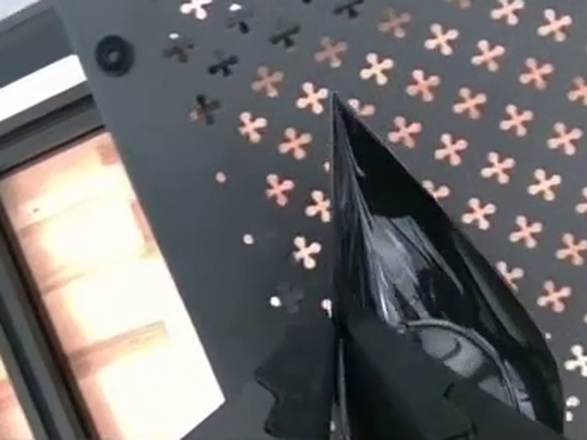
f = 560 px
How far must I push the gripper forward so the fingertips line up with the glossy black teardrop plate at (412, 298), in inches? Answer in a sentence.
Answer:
Depth-wise, along the approach, the glossy black teardrop plate at (412, 298) lies in front of the fingers by 0.4 inches.
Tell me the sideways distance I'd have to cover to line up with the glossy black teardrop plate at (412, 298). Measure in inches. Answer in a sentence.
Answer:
The side-to-side move that centers the gripper on the glossy black teardrop plate at (412, 298) is 0.6 inches to the right.
